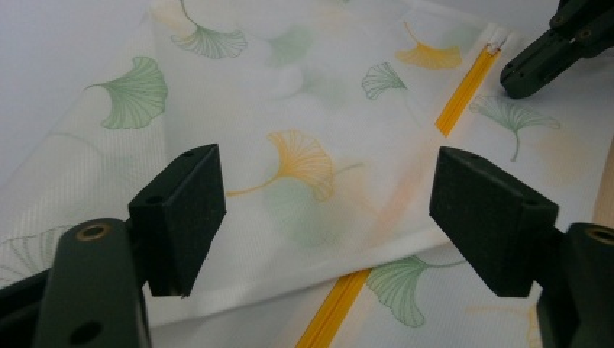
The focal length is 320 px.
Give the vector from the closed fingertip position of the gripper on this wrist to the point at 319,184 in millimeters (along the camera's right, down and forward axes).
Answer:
(2, 11, 71)

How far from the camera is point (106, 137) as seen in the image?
19.2 cm

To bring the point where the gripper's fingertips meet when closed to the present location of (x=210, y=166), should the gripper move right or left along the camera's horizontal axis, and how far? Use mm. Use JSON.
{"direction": "left", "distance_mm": 34}

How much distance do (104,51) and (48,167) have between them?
0.361ft

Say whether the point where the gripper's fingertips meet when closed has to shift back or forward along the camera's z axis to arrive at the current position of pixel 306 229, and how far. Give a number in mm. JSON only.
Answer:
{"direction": "forward", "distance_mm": 56}

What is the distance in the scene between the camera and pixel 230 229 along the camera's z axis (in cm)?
16.3

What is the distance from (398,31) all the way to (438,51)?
0.04 m

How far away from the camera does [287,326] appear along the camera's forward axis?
13.9cm

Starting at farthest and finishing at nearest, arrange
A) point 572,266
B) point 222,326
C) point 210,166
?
point 222,326, point 210,166, point 572,266

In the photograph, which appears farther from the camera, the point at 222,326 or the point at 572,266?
the point at 222,326

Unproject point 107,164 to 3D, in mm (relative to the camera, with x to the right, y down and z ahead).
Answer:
(-116, -6, 181)

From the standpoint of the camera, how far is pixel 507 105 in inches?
8.56

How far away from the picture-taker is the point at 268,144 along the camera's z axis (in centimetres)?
19.3

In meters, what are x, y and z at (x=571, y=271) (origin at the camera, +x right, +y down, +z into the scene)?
(0.052, 0.019, 0.062)

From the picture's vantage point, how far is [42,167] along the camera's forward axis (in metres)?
0.17

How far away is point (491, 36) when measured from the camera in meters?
0.25

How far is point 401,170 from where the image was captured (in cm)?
18.6

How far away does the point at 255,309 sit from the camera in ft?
0.47

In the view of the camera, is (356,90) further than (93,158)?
Yes

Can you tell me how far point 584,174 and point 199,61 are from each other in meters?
0.27

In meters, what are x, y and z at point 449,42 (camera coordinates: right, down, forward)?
(0.114, -0.105, 0.250)

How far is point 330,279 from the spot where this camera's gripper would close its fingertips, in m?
0.07

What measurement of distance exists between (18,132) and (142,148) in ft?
0.27

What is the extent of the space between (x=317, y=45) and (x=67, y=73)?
0.604 ft

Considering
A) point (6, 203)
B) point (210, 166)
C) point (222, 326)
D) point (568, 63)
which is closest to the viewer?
point (210, 166)

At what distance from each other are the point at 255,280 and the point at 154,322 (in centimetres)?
4.6

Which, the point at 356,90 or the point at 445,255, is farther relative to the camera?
the point at 356,90
